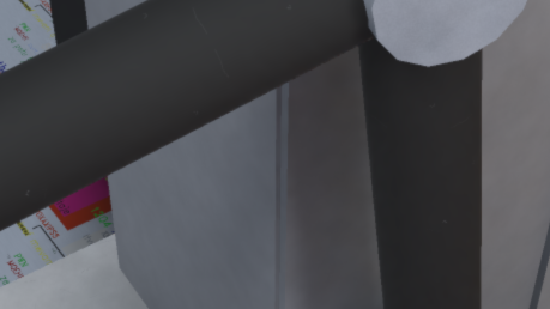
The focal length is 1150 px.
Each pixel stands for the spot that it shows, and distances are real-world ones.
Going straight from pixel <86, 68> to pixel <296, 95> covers 18.5cm.
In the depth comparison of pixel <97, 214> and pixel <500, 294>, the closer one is pixel <500, 294>.
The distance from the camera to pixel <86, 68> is 47.2cm.
